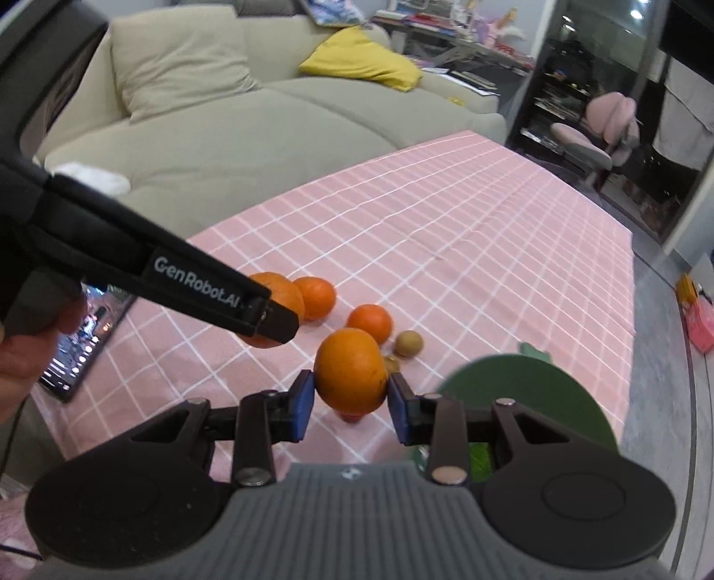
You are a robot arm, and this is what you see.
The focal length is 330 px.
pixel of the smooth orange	column 351, row 370
